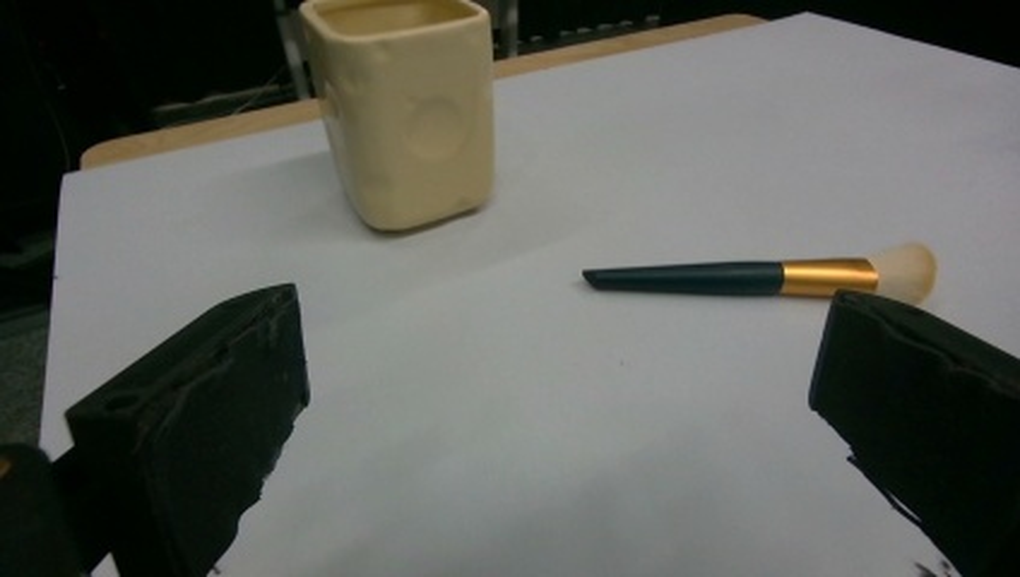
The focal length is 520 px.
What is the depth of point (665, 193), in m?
0.343
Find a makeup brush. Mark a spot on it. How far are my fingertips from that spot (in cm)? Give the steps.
Where the fingertips would meet: pixel (554, 323), depth ~ 11.4 cm
Makeup brush: pixel (893, 275), depth ~ 25.4 cm
Ahead = object depth - fingertip depth = 25.4 - 11.4 = 14.0 cm
Right of the fingertips ~ 17.9 cm
Down from the fingertips ~ -1.4 cm
Total distance = sqrt(ahead**2 + right**2 + down**2) = sqrt(14.0**2 + 17.9**2 + (-1.4)**2) = 22.8 cm
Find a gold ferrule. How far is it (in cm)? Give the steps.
Pixel: (811, 277)
Opposite edges: (785, 277), (876, 277)
Apparent size = 876 - 785 = 91 px
Real size ~ 4.4 cm
Depth = focal length * real size / apparent size = 520 * 4.4 / 91 = 25.1 cm
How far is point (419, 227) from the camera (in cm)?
31.4
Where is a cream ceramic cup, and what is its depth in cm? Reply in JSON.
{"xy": [398, 51], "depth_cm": 23.6}
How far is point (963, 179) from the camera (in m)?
0.359
